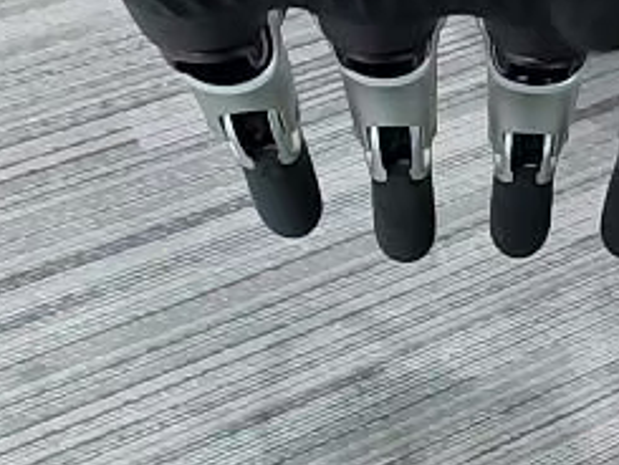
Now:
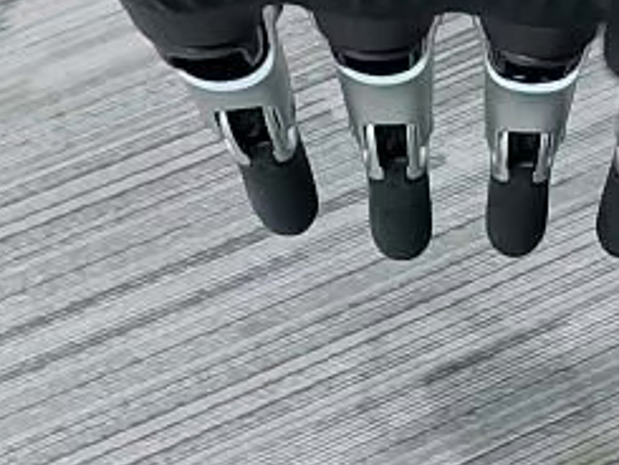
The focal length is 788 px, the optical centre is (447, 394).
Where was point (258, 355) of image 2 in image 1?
[40, 402]
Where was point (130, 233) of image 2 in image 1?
out of view
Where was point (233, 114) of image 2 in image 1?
on the gripper
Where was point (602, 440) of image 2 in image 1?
out of view
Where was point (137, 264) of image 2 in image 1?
out of view
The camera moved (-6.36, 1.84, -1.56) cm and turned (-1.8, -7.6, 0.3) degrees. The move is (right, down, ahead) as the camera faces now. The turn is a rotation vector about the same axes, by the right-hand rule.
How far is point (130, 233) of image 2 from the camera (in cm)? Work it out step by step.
Same point in image 1: out of view, so can't triangulate
Depth by eye ≈ 61.4 cm
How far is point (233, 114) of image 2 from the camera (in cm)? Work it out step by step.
Same point in image 1: it moves with the camera, so can't triangulate
Depth by eye ≈ 13.4 cm
